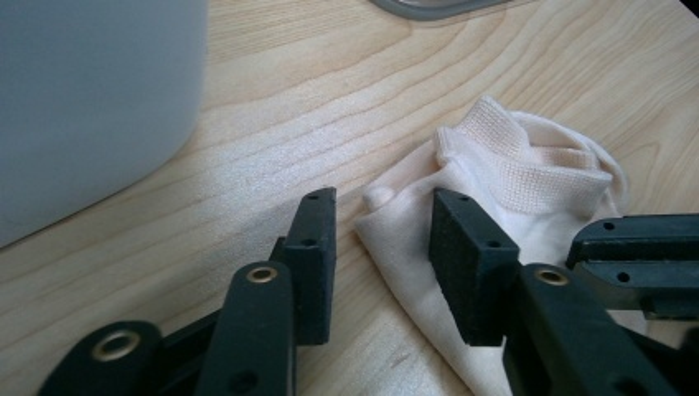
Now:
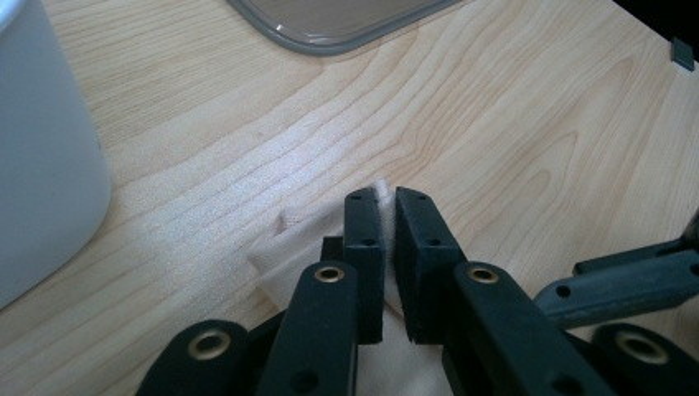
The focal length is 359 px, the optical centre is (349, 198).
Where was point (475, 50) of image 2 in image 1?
[561, 42]
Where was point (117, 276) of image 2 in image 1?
[194, 201]
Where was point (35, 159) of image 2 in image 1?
[168, 32]
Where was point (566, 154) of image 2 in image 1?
[647, 163]
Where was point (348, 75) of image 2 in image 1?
[435, 42]
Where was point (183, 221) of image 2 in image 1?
[264, 158]
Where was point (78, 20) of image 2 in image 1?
out of view
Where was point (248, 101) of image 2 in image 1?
[335, 49]
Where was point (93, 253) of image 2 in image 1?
[171, 172]
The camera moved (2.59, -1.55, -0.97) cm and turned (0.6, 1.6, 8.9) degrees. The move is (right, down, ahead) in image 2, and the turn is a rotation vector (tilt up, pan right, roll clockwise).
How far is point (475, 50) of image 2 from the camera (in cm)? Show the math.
In image 1: (561, 42)
Lens distortion: small
Corrected for the turn = (561, 42) rotated by (-0.6, -1.6, -8.9) degrees = (521, 19)
Parallax in x = 521 − 475 = 46 px
Pixels from centre = 521 − 349 = 172 px
Depth = (focal length × move right − pixels from centre × move ahead) / parallax = (359 × 2.59 − 172 × (-0.97)) / 46 = (929.81 − (-166.84)) / 46 = 1096.65 / 46 = 23.8 cm
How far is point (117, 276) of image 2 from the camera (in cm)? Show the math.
In image 1: (194, 201)
Lens distortion: small
Corrected for the turn = (194, 201) rotated by (-0.6, -1.6, -8.9) degrees = (185, 230)
Parallax in x = 185 − 117 = 68 px
Pixels from centre = 185 − 349 = -164 px
Depth = (focal length × move right − pixels from centre × move ahead) / parallax = (359 × 2.59 − (-164) × (-0.97)) / 68 = (929.81 − 159.08) / 68 = 770.73 / 68 = 11.3 cm
